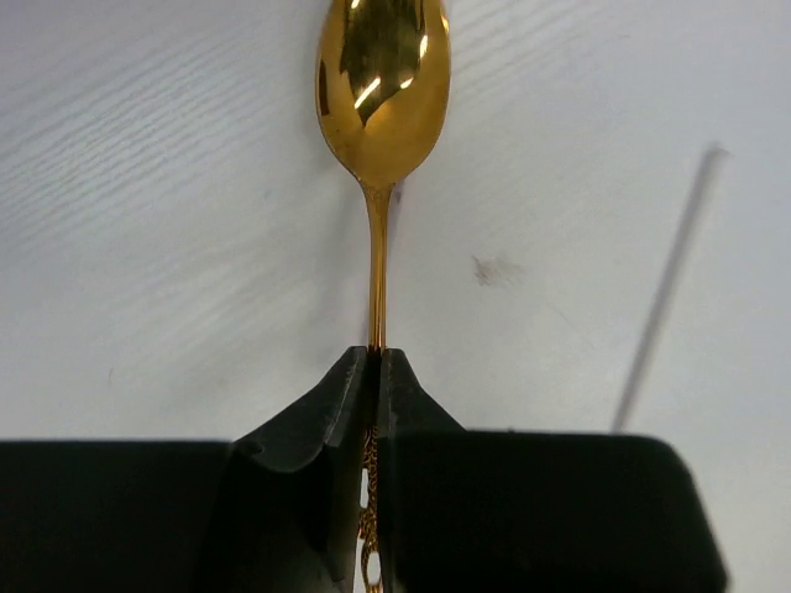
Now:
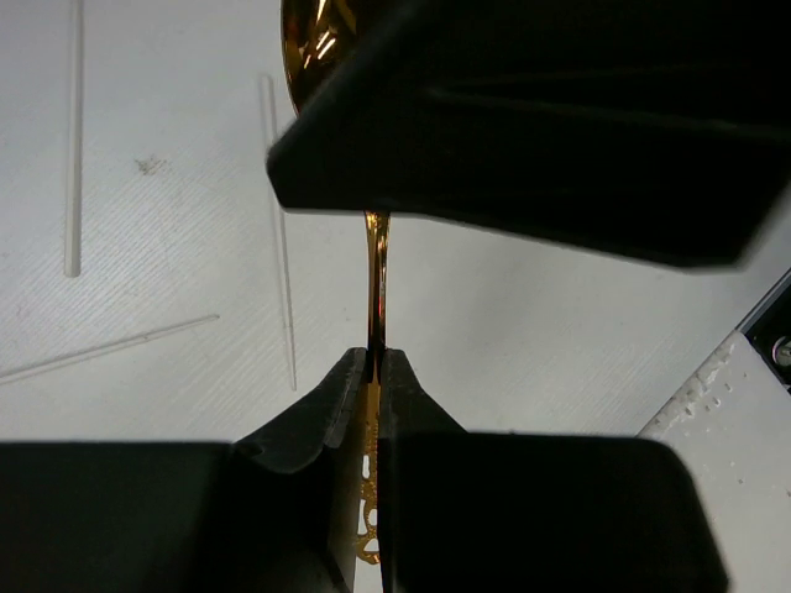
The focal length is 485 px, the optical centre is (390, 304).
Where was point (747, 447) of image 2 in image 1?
out of view
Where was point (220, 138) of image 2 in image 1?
[611, 243]
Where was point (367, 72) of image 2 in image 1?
moved
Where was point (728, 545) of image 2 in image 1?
on the gripper
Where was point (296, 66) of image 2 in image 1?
moved
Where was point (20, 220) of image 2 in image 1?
[260, 330]
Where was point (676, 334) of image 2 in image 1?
out of view
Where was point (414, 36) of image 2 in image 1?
moved
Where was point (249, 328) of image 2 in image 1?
hidden
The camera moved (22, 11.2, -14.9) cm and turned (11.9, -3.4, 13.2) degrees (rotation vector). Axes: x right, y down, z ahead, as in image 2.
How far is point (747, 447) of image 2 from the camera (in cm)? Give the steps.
Match in image 1: out of view, so can't triangulate
Depth by eye ≈ 45.8 cm
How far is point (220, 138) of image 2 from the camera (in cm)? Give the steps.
Match in image 1: (611, 243)
Lens distortion: small
With the camera's turn undone = (611, 243) rotated by (-11.9, 3.4, -13.2) degrees = (634, 290)
Parallax in x = 634 - 220 = 414 px
Pixels from centre = 634 - 390 = 244 px
Depth = (focal length * move right - pixels from centre * move ahead) / parallax = (485 * 22 - 244 * (-14.9)) / 414 = (10670 - (-3635.6)) / 414 = 14305.6 / 414 = 34.6 cm
